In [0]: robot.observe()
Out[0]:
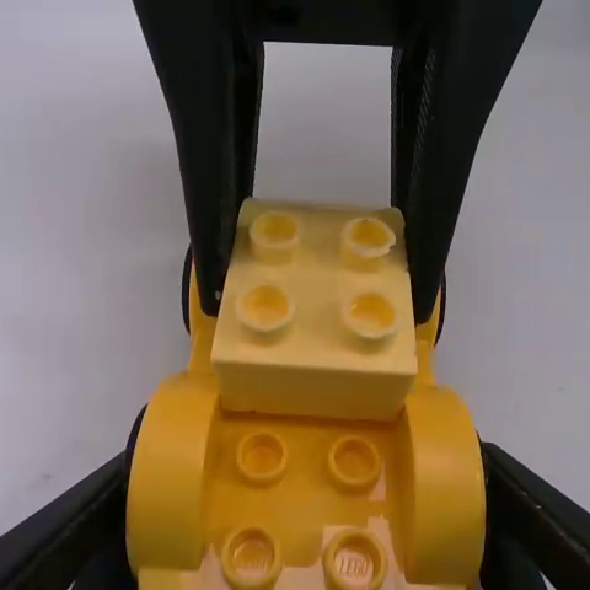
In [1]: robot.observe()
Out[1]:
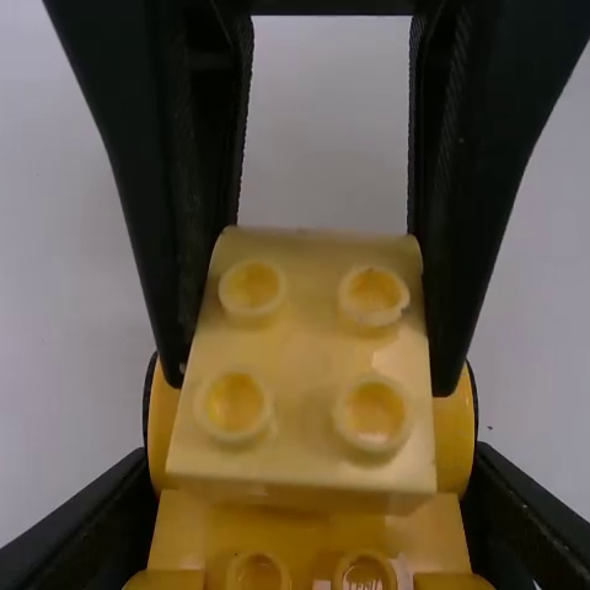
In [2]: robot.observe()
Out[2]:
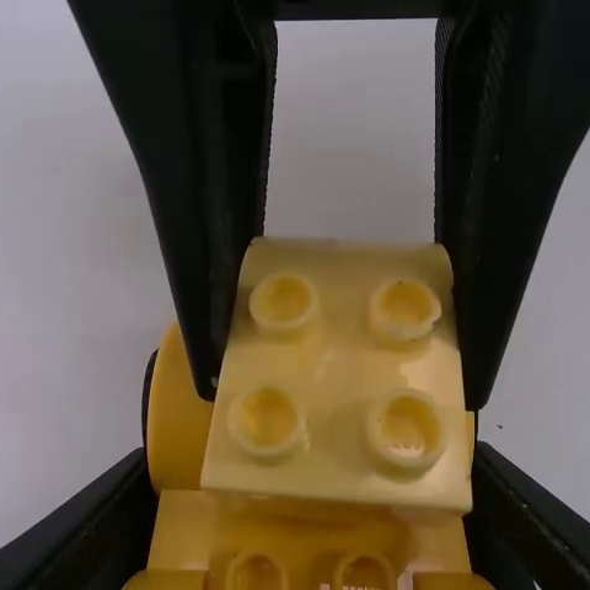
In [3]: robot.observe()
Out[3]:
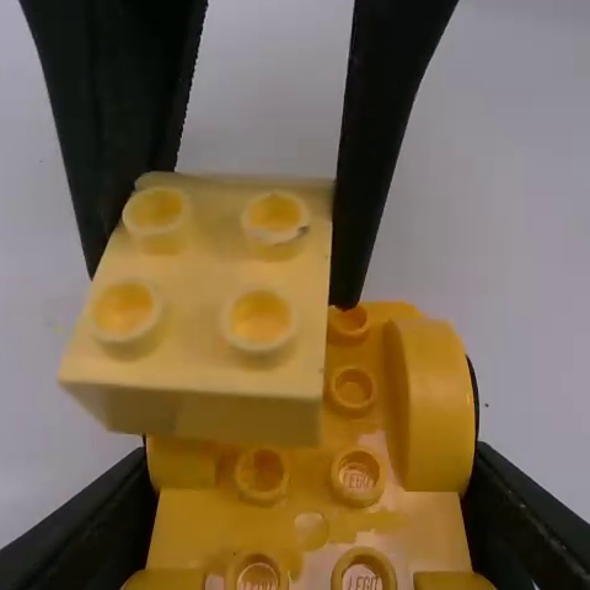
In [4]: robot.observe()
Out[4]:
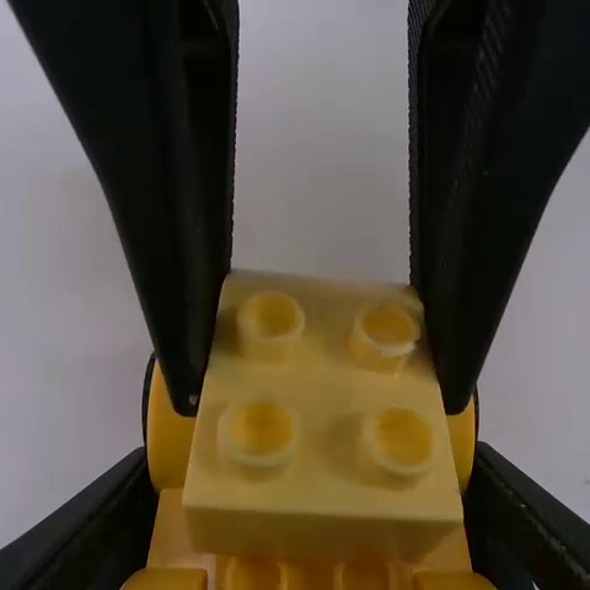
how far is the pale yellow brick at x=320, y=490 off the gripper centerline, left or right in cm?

0.1 centimeters right

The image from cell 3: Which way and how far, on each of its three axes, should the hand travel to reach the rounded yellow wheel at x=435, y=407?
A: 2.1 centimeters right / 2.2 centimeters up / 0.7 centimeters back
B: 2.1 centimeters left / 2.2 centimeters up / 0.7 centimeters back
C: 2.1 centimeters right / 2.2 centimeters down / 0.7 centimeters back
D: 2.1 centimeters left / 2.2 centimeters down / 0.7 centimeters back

A: 2.1 centimeters right / 2.2 centimeters up / 0.7 centimeters back

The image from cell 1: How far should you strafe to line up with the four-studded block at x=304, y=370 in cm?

0.1 centimeters left

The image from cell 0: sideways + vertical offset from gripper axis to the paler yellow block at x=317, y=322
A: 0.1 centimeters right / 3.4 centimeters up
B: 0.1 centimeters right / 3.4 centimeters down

A: 0.1 centimeters right / 3.4 centimeters up

